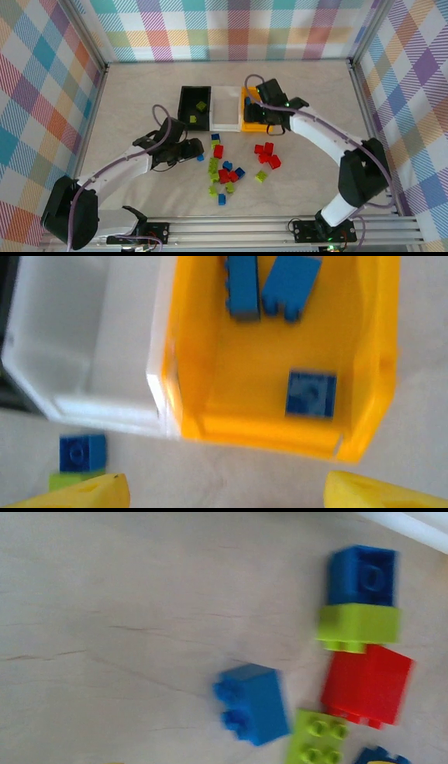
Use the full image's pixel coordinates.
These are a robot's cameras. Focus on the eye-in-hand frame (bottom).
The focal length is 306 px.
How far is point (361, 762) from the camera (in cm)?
19.6
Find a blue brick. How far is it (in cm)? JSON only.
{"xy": [252, 702], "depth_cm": 13.2}
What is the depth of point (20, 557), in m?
0.121
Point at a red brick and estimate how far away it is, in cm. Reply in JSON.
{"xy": [366, 684], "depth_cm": 15.7}
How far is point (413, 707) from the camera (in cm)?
21.8
